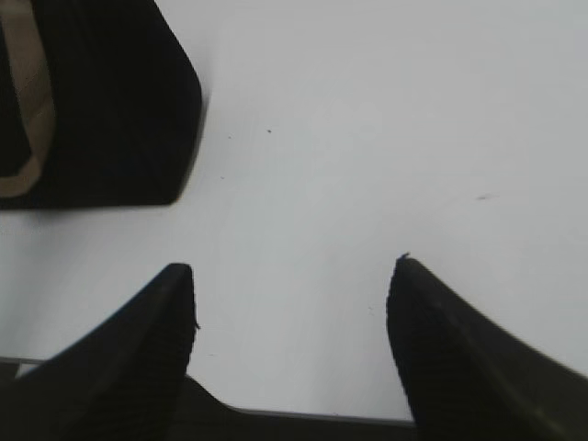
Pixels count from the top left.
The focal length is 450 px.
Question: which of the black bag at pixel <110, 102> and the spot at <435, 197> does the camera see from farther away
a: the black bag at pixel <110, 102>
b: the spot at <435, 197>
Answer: b

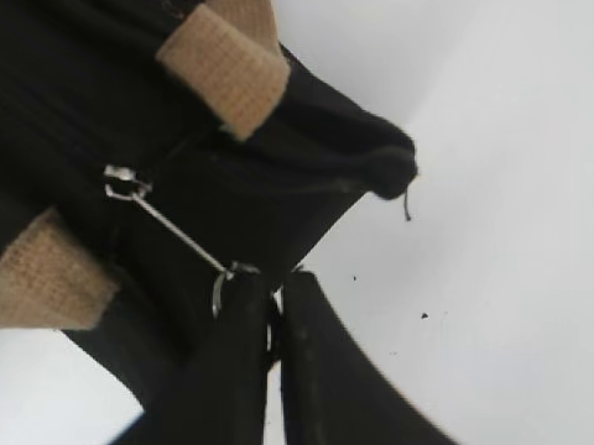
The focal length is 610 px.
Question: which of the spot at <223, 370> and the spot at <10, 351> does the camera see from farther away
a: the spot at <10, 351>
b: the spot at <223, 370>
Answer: a

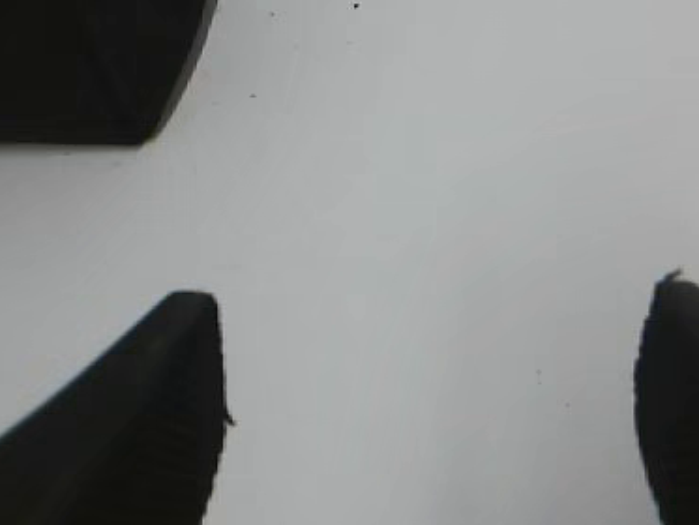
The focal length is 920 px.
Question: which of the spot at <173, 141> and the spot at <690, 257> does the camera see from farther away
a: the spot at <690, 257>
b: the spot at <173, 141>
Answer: b

